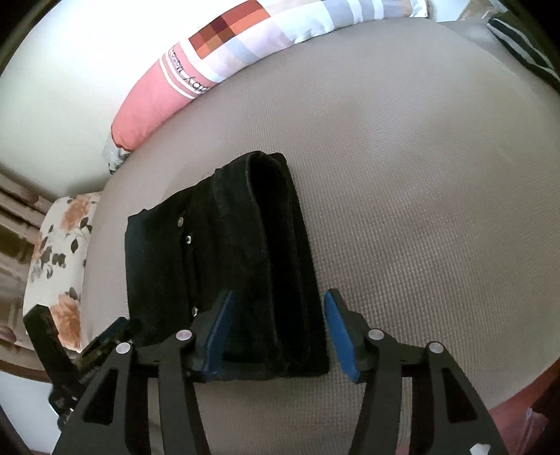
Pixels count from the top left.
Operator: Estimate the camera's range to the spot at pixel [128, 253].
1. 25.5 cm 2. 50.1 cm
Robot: 1
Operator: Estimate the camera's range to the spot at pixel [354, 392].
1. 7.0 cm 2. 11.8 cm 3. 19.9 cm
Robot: 2
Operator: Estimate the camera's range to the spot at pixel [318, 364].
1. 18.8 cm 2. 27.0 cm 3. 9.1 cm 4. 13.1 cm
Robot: 4
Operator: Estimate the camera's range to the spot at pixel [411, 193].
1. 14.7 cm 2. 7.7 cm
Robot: 1
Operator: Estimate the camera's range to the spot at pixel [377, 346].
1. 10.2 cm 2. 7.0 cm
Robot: 2
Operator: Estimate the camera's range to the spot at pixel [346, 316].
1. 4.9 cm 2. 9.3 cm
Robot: 2
